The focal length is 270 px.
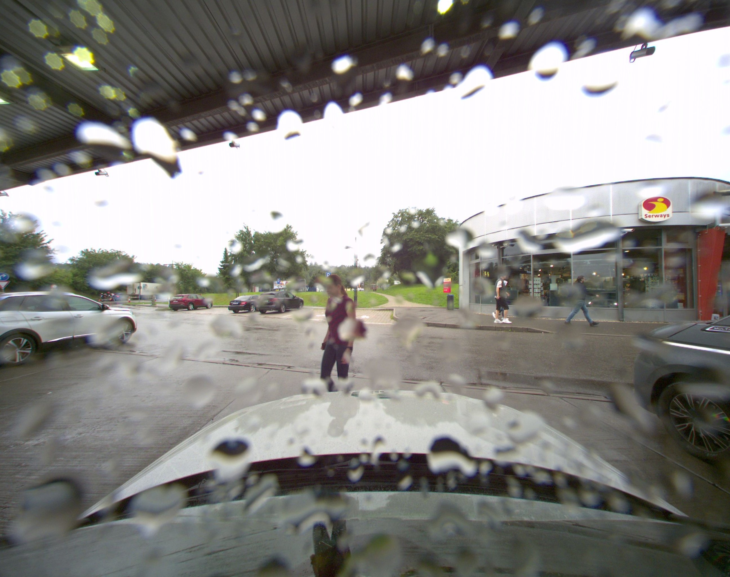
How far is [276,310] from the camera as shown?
20299mm

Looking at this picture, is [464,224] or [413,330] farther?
[464,224]

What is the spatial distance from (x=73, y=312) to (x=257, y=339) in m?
4.45

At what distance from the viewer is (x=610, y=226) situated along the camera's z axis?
10.8 m

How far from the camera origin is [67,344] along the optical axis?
6.69m

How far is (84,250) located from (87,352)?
8039cm

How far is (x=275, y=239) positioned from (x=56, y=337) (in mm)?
50259

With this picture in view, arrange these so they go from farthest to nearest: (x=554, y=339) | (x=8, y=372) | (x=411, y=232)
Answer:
1. (x=411, y=232)
2. (x=554, y=339)
3. (x=8, y=372)

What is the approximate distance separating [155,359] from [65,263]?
239ft

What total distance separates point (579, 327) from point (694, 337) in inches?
341

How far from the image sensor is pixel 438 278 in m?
41.6

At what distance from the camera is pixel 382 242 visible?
4643 cm

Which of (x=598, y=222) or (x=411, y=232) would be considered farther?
(x=411, y=232)

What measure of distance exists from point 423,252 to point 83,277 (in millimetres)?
64564

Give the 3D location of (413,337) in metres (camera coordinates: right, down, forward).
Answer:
(1.37, 1.57, 8.68)

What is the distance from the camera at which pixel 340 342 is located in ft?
10.3

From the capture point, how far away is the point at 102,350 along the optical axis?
7420 mm

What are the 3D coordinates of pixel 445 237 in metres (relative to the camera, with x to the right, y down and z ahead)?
(13.20, -8.43, 47.71)

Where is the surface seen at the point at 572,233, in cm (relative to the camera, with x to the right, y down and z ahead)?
(862, -223, 1165)

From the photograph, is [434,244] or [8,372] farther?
[434,244]

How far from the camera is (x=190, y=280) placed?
7107 centimetres

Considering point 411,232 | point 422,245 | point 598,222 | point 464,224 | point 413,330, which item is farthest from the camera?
point 422,245

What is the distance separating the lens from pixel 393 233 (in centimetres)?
4124
